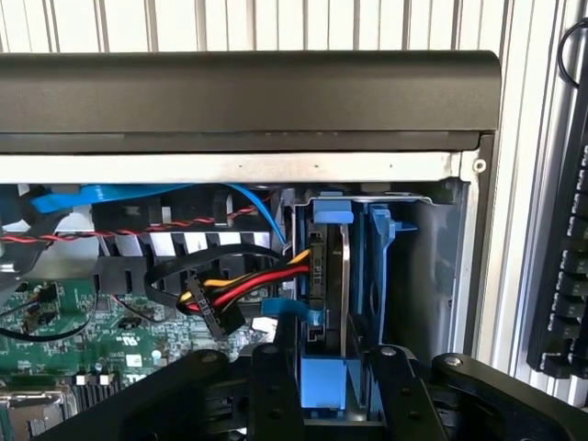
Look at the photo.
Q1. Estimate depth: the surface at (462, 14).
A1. ~28.3 centimeters.

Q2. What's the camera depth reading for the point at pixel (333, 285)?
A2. ~16.7 centimeters.

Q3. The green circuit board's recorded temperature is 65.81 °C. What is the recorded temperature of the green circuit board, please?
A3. 65.81 °C

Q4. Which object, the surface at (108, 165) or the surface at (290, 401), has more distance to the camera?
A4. The surface at (108, 165).

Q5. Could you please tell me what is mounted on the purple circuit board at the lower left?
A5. The circuit board at the lower left is green rather than purple, and it carries various small electronic components.

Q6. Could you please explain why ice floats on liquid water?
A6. Ice floats because water expands as it freezes, making ice less dense than liquid water.

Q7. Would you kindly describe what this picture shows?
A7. A black robotic gripper is reaching into an open computer case, where there are blue plastic brackets, colourful wires and a green circuit board, all on a ridged light-coloured surface.

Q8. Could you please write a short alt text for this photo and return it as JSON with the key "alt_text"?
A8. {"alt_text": "A black gripper reaching into an open computer case with blue plastic brackets, cables and a green circuit board."}

